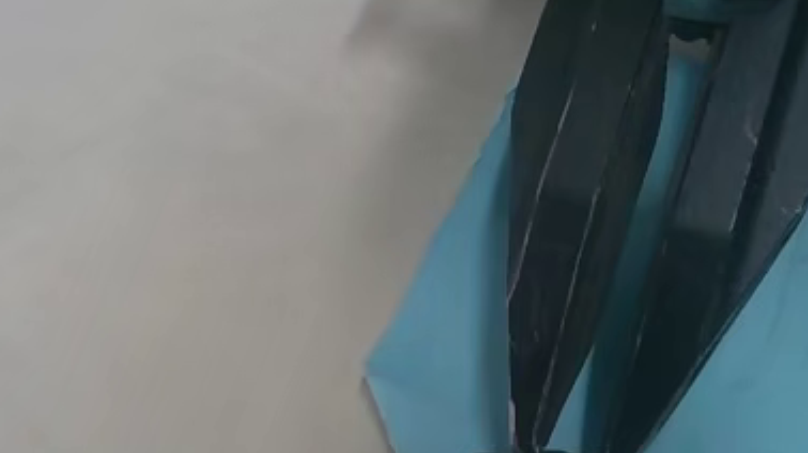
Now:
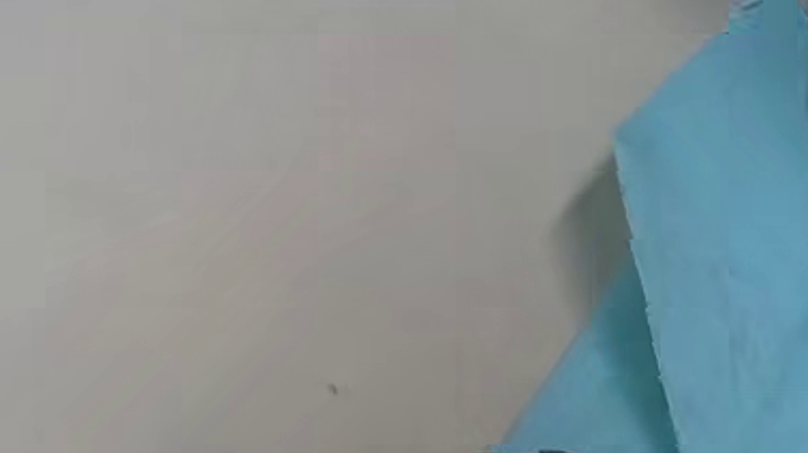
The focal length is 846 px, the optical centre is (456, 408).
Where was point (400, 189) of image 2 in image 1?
[177, 349]
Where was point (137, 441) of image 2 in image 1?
out of view
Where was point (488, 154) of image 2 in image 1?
[275, 278]
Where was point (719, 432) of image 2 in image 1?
out of view
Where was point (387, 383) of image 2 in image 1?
out of view
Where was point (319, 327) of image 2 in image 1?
out of view
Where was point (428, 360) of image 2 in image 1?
out of view
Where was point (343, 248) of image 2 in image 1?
[115, 447]
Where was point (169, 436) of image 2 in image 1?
out of view
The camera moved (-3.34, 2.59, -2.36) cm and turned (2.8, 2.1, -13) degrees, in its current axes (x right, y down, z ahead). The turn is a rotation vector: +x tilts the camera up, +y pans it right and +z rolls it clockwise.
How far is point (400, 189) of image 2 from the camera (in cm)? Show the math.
In image 1: (177, 349)
Lens distortion: small
Corrected for the turn = (177, 349) rotated by (-2.8, -2.1, 13) degrees = (160, 324)
Parallax in x = 160 - 400 = -240 px
Pixels from centre = 160 - 456 = -296 px
Depth = (focal length · move right - pixels from centre · move ahead) / parallax = (846 · (-3.34) - (-296) · (-2.36)) / (-240) = (-2825.64 - 698.56) / (-240) = -3524.2 / (-240) = 14.7 cm
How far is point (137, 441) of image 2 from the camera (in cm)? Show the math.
In image 1: out of view, so can't triangulate
Estimated depth ≈ 11.5 cm
